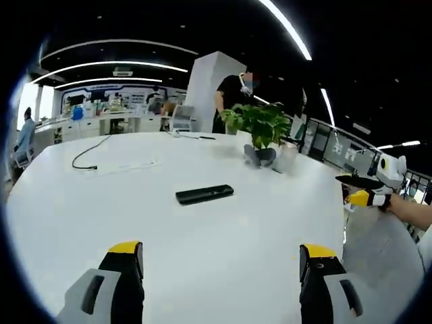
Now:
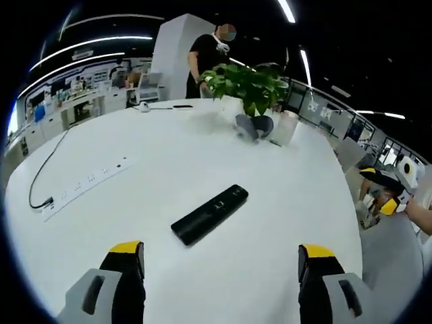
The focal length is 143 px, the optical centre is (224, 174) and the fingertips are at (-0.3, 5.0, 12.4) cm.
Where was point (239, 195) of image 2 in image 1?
[227, 191]
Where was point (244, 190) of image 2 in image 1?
[231, 189]
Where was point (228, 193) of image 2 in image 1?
[220, 188]
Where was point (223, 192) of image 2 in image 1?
[217, 186]
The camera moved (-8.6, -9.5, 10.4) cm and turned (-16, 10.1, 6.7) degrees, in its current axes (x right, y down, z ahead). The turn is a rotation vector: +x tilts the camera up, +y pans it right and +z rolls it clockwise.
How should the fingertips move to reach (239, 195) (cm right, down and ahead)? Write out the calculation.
Match in image 1: (227, 191)
Lens distortion: small
Corrected for the turn = (227, 191) rotated by (16, -10.1, -6.7) degrees = (201, 152)
Shift in y = 152 - 195 = -43 px
Pixels from centre = 152 - 174 = -22 px
Depth = (focal length * move down - pixels from centre * move ahead) / shift = (143 * (-9.5) - (-22) * 10.4) / (-43) = (-1358.5 - (-228.8)) / (-43) = -1129.7 / (-43) = 26.3 cm
Right of the camera = (x - centre x) * depth / focal length = (239 - 224) * 26.3 / 143 = 2.8 cm
Down from the camera = (y - centre y) * depth / focal length = (195 - 174) * 26.3 / 143 = 3.9 cm
From the fingertips = (right, down, depth) - fingertips = (2.8, 3.9, 26.3) - (-0.3, 5.0, 12.4) = (3.1, -1.1, 13.9) cm
Between the fingers? no
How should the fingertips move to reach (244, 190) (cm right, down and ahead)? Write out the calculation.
Match in image 1: (231, 189)
Lens distortion: small
Corrected for the turn = (231, 189) rotated by (16, -10.1, -6.7) degrees = (205, 149)
Shift in y = 149 - 190 = -41 px
Pixels from centre = 149 - 174 = -25 px
Depth = (focal length * move down - pixels from centre * move ahead) / shift = (143 * (-9.5) - (-25) * 10.4) / (-41) = (-1358.5 - (-260)) / (-41) = -1098.5 / (-41) = 26.8 cm
Right of the camera = (x - centre x) * depth / focal length = (244 - 224) * 26.8 / 143 = 3.7 cm
Down from the camera = (y - centre y) * depth / focal length = (190 - 174) * 26.8 / 143 = 3.0 cm
From the fingertips = (right, down, depth) - fingertips = (3.7, 3.0, 26.8) - (-0.3, 5.0, 12.4) = (4.0, -2.0, 14.4) cm
Between the fingers? no
